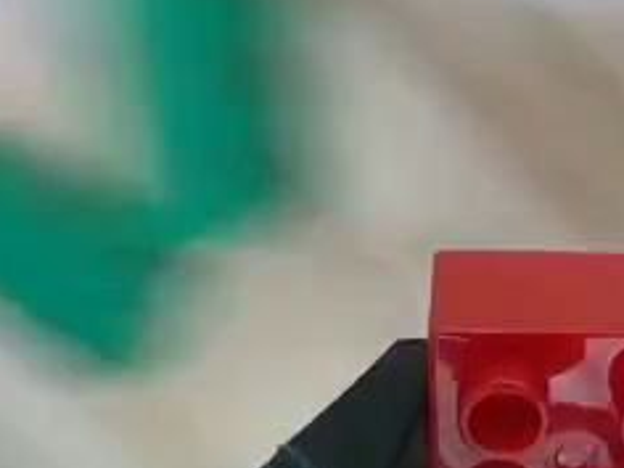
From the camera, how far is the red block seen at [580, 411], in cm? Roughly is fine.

Depth: 9 cm.

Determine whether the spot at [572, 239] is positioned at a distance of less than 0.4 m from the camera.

yes

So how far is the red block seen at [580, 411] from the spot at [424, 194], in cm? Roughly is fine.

Just about 10 cm.

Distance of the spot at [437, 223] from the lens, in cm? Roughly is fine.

I'd estimate 18 cm.

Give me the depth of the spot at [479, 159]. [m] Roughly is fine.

Roughly 0.17 m from the viewpoint.

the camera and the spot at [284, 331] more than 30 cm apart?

no

